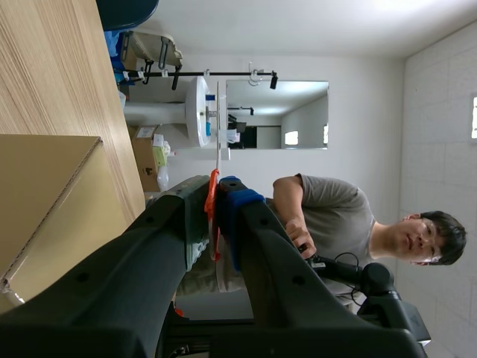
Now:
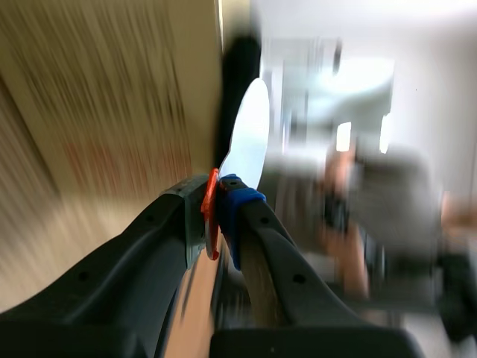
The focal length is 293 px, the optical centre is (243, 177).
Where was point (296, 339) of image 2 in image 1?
on the gripper
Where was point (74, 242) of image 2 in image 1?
out of view
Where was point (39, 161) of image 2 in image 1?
out of view
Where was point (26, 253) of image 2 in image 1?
out of view
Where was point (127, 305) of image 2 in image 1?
on the gripper
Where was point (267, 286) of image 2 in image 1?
on the gripper
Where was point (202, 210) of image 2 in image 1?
on the gripper
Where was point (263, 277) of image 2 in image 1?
on the gripper
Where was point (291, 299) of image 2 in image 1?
on the gripper
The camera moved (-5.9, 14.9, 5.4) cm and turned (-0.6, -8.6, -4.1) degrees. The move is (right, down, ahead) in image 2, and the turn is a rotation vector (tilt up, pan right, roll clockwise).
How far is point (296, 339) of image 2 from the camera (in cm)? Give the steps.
Same point in image 1: it moves with the camera, so can't triangulate
Depth ≈ 4.2 cm
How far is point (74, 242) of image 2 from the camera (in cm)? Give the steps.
Same point in image 1: out of view, so can't triangulate
Depth ≈ 20.5 cm
